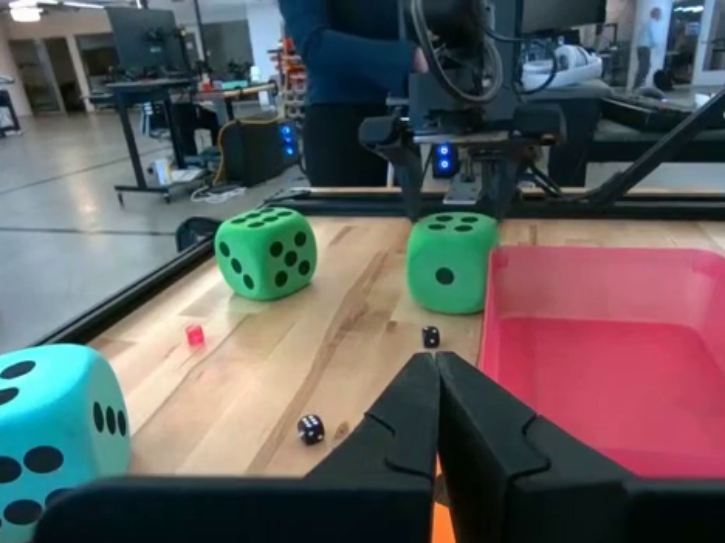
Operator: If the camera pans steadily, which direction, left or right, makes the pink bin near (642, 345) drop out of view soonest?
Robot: Left.
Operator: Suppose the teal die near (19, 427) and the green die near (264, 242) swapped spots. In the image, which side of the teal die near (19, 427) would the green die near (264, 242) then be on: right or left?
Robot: Left.
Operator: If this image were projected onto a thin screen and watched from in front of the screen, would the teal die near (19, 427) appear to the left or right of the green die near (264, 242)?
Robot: Left.
